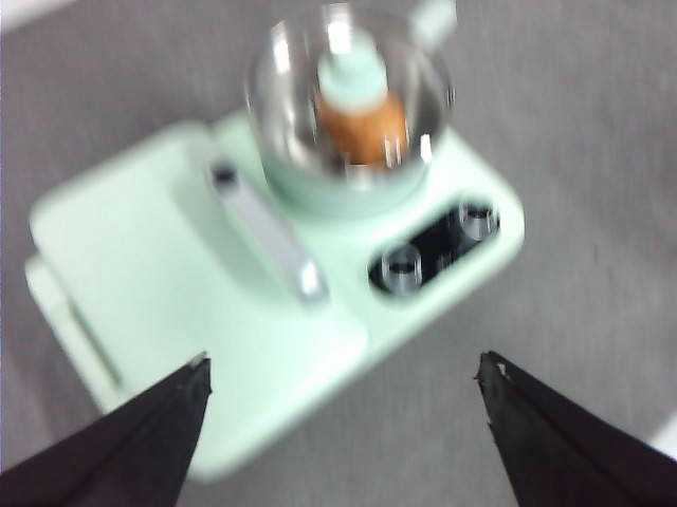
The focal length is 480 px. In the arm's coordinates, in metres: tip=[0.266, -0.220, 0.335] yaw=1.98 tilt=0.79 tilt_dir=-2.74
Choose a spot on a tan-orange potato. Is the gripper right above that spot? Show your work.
Tan-orange potato: pixel (362, 127)
Spot straight below the gripper: (346, 444)
Offset right in the picture ≈ 0.013 m
Offset up in the picture ≈ 0.208 m
Picture right, in the arm's axes = (cos(yaw), sin(yaw)) = (cos(1.98), sin(1.98)) = (-0.398, 0.917)
Picture up, in the arm's axes = (-sin(yaw), cos(yaw)) = (-0.917, -0.398)
Move = offset right * picture right + offset up * picture up = 0.013 * (-0.398, 0.917) + 0.208 * (-0.917, -0.398) = (-0.196, -0.071) m
Goal = tip + move = (0.266, -0.220) + (-0.196, -0.071) = (0.070, -0.291) m
Length of the move = sqrt((-0.196)^2 + (-0.071)^2) = 0.208 m
Lined up (within 0.02 m)? 0.208 >= 0.02, so no
